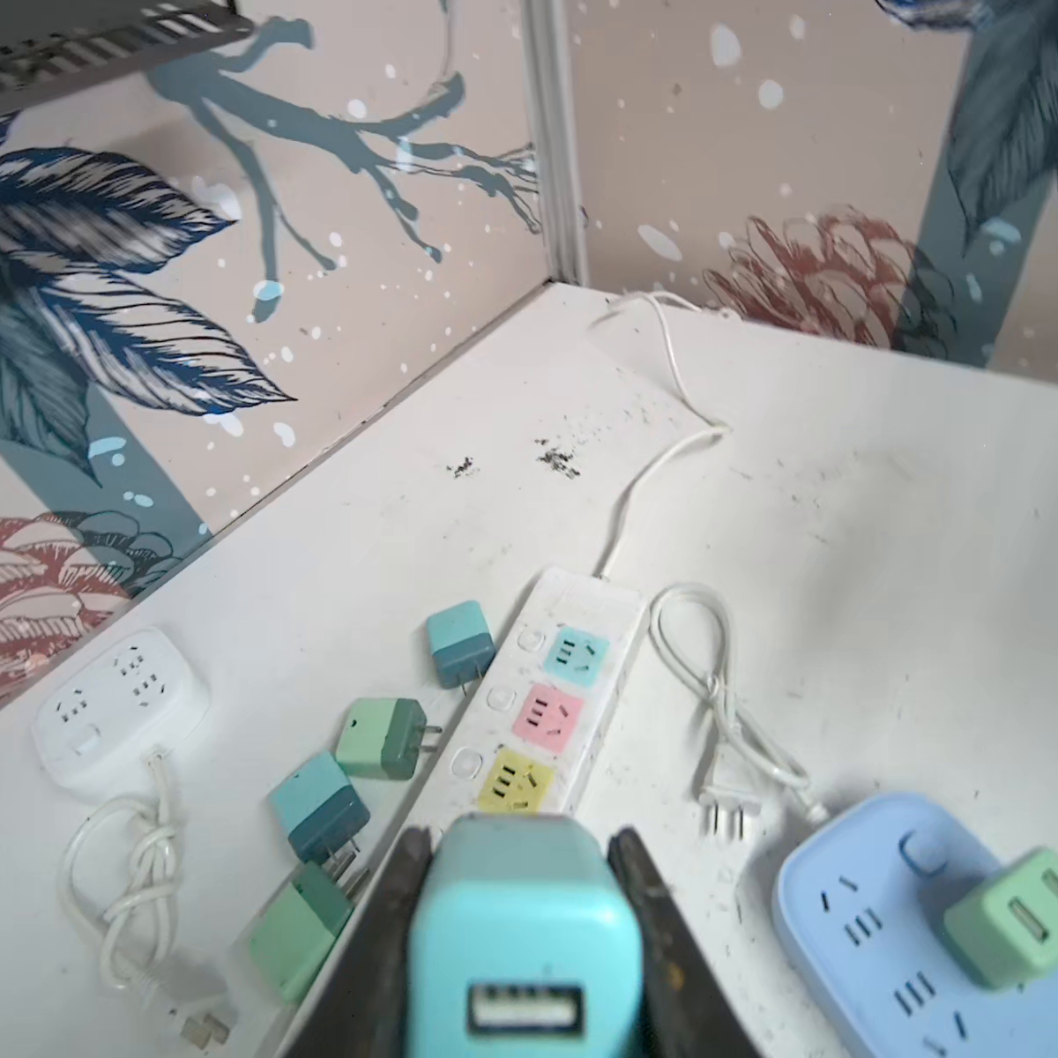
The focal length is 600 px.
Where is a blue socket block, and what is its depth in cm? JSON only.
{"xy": [318, 809], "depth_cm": 34.0}
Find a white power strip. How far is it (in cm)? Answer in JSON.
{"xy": [517, 751], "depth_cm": 33.9}
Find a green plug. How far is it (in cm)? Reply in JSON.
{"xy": [1035, 909], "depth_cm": 21.5}
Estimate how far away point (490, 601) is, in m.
0.455
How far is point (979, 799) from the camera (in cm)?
31.1
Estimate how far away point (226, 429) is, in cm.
58.1
